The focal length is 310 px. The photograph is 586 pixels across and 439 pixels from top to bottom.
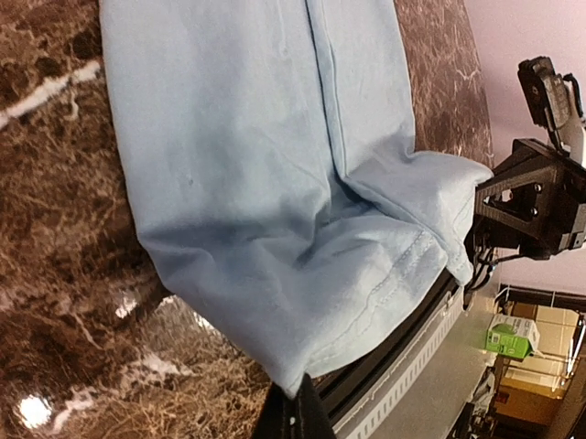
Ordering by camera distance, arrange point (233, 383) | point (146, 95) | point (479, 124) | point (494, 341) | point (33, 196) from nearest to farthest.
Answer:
1. point (33, 196)
2. point (146, 95)
3. point (233, 383)
4. point (479, 124)
5. point (494, 341)

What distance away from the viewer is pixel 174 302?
0.429ft

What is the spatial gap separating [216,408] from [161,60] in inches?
6.75

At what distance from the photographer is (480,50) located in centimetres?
50.7

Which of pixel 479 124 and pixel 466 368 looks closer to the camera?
pixel 479 124

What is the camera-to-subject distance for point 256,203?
0.144m

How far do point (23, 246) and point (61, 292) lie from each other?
23 millimetres

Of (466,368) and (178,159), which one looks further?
(466,368)

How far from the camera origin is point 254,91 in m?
0.142

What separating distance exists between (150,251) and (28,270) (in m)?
0.051

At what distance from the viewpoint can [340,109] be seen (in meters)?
0.184

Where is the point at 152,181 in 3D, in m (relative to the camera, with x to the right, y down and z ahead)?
(-0.053, -0.016, 0.117)

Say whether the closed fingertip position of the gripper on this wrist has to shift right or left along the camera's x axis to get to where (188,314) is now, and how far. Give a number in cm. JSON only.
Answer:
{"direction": "left", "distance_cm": 4.7}

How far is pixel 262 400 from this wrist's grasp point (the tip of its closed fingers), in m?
0.093

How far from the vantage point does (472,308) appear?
1.501 feet

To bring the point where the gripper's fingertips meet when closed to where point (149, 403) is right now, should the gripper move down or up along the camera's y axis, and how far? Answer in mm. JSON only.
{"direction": "down", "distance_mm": 32}

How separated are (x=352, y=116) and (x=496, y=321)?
72.1 centimetres

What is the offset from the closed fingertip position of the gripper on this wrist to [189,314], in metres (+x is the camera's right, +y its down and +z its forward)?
(-0.047, -0.011, 0.043)

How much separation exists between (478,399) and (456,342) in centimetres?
67.0

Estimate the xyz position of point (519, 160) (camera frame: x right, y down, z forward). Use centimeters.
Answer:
(18.9, -4.9, 20.1)

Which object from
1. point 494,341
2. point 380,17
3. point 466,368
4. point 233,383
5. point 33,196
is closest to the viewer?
point 33,196

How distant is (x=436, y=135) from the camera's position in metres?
0.310

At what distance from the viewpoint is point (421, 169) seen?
0.206 meters

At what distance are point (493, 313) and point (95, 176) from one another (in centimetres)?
83.3

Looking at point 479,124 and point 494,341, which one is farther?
point 494,341

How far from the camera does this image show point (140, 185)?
11.5cm

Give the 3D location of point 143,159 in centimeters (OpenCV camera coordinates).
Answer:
(-5.6, -2.4, 11.4)
